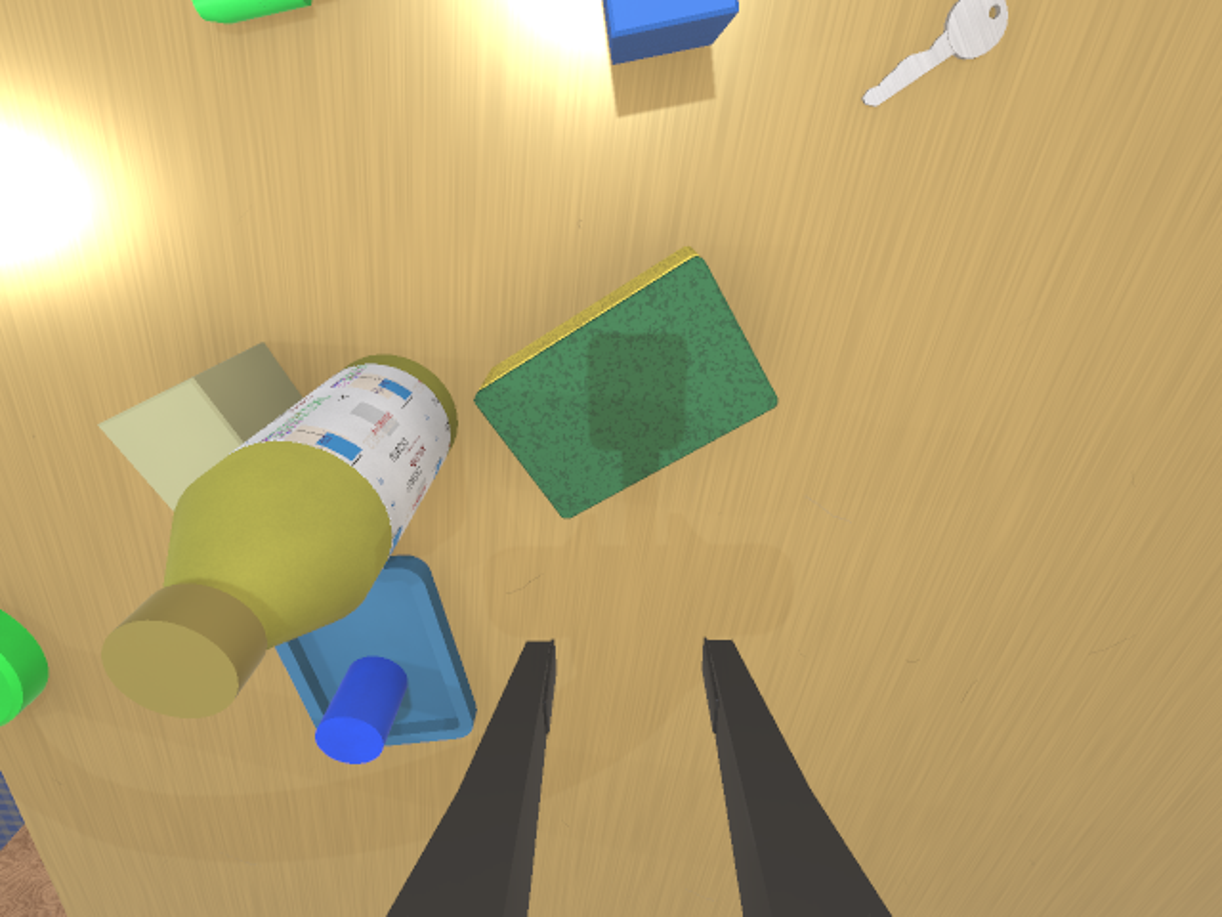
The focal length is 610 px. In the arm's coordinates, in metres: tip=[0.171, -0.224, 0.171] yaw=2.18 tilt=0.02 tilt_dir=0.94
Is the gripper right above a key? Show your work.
Key: pixel (955, 41)
Going straight down, the gripper lands at: (621, 439)
Gap right in the image ≈ 0.121 m
Gap up in the image ≈ 0.138 m
Image right, in the arm's axes = (cos(yaw), sin(yaw)) = (cos(2.18), sin(2.18)) = (-0.572, 0.820)
Image up, in the arm's axes = (-sin(yaw), cos(yaw)) = (-0.820, -0.572)
Move = gap right * image right + gap up * image up = 0.121 * (-0.572, 0.820) + 0.138 * (-0.820, -0.572) = (-0.182, 0.020) m
New position = tip + move = (0.171, -0.224) + (-0.182, 0.020) = (-0.011, -0.204) m
Distance to move = sqrt((-0.182)^2 + 0.020^2) = 0.183 m
Lined up (within 0.02 m)? 0.183 >= 0.02, so no
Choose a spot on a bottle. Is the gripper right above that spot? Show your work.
Bottle: pixel (285, 535)
Going straight down, the gripper lands at: (621, 439)
Gap right in the image ≈ -0.090 m
Gap up in the image ≈ 0.013 m (as if seen from straight overhead; perspective puts the point's pixel below the landing spot)
Image right, in the arm's axes = (cos(yaw), sin(yaw)) = (cos(2.18), sin(2.18)) = (-0.572, 0.820)
Image up, in the arm's axes = (-sin(yaw), cos(yaw)) = (-0.820, -0.572)
Move = gap right * image right + gap up * image up = -0.090 * (-0.572, 0.820) + 0.013 * (-0.820, -0.572) = (0.041, -0.081) m
New position = tip + move = (0.171, -0.224) + (0.041, -0.081) = (0.212, -0.305) m
Distance to move = sqrt(0.041^2 + (-0.081)^2) = 0.091 m
Lined up (within 0.02 m)? 0.091 >= 0.02, so no
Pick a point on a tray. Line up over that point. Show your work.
Tray: pixel (398, 637)
Going straight down, the gripper lands at: (621, 439)
Gap right in the image ≈ -0.123 m
Gap up in the image ≈ -0.132 m
Image right, in the arm's axes = (cos(yaw), sin(yaw)) = (cos(2.18), sin(2.18)) = (-0.572, 0.820)
Image up, in the arm's axes = (-sin(yaw), cos(yaw)) = (-0.820, -0.572)
Move = gap right * image right + gap up * image up = -0.123 * (-0.572, 0.820) + (-0.132) * (-0.820, -0.572) = (0.179, -0.025) m
New position = tip + move = (0.171, -0.224) + (0.179, -0.025) = (0.350, -0.249) m
Distance to move = sqrt(0.179^2 + (-0.025)^2) = 0.181 m
Lined up before moving (within 0.02 m)? 0.181 >= 0.02, so no
